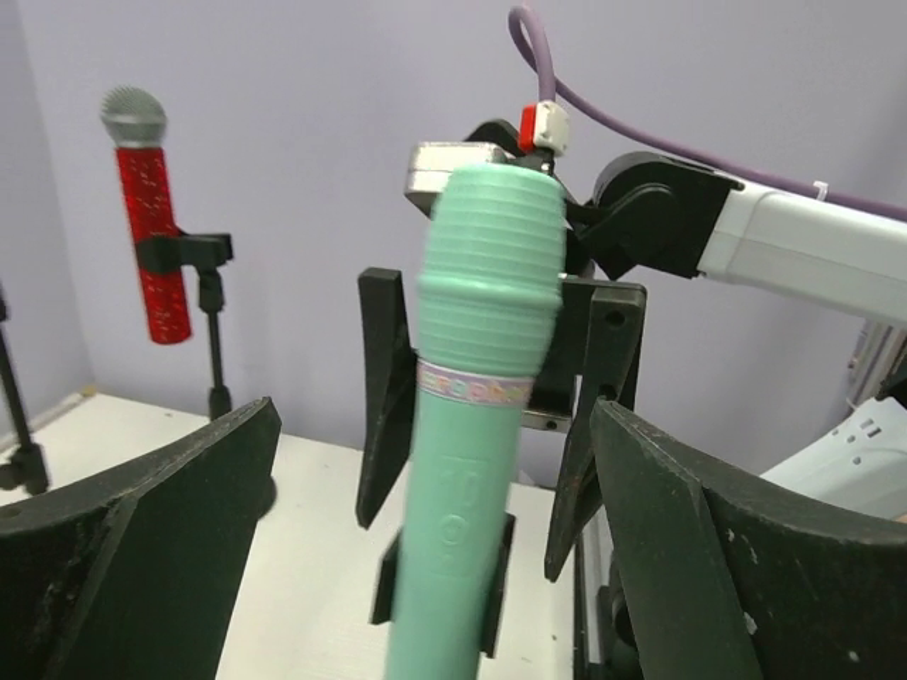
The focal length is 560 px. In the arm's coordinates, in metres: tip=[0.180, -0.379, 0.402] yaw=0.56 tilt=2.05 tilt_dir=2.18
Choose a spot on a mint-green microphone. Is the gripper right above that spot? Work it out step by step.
Mint-green microphone: pixel (489, 284)
Spot straight below the gripper: (422, 536)
Gap right in the picture ≈ 0.012 m
Gap up in the picture ≈ 0.017 m
Picture right, in the arm's axes = (cos(yaw), sin(yaw)) = (cos(0.56), sin(0.56)) = (0.847, 0.531)
Picture up, in the arm's axes = (-sin(yaw), cos(yaw)) = (-0.531, 0.847)
Move = gap right * picture right + gap up * picture up = 0.012 * (0.847, 0.531) + 0.017 * (-0.531, 0.847) = (0.001, 0.021) m
New position = tip + move = (0.180, -0.379) + (0.001, 0.021) = (0.181, -0.358) m
Length of the move = sqrt(0.001^2 + 0.021^2) = 0.021 m
Lined up (within 0.02 m)? 0.021 >= 0.02, so no
